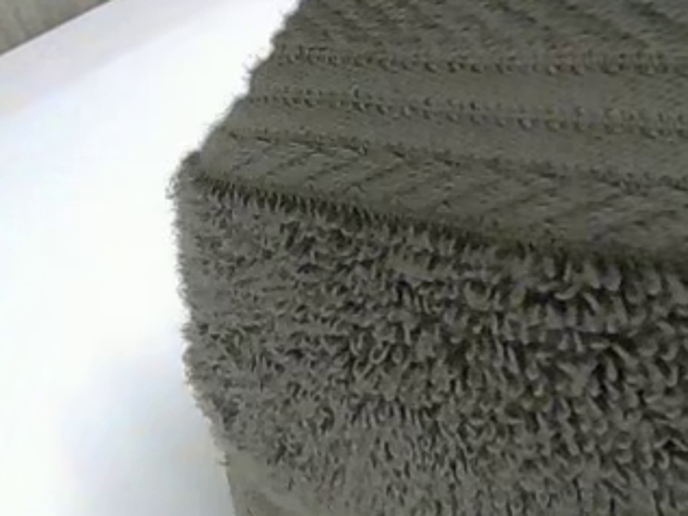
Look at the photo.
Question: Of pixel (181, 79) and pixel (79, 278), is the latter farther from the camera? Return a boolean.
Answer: False

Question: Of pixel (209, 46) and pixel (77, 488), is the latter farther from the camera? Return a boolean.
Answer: False

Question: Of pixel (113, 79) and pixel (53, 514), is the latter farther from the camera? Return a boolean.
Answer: False

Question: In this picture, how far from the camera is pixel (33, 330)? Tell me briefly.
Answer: The range from the camera to pixel (33, 330) is 39.6 cm.

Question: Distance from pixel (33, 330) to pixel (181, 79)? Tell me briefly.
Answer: The estimated distance from pixel (33, 330) to pixel (181, 79) is 22.7 cm.

